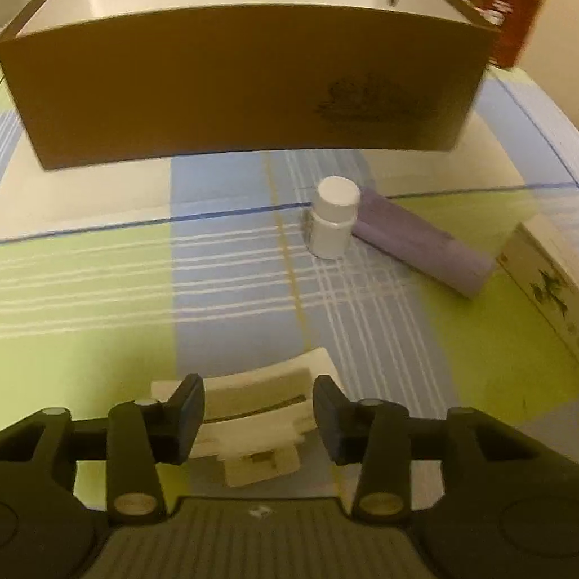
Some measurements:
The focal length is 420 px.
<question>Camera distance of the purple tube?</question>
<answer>roughly 10.1 inches</answer>
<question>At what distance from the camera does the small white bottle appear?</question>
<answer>roughly 8.9 inches</answer>
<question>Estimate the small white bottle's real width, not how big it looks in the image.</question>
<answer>roughly 1.0 inches</answer>
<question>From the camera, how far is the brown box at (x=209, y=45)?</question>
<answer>roughly 8.9 inches</answer>
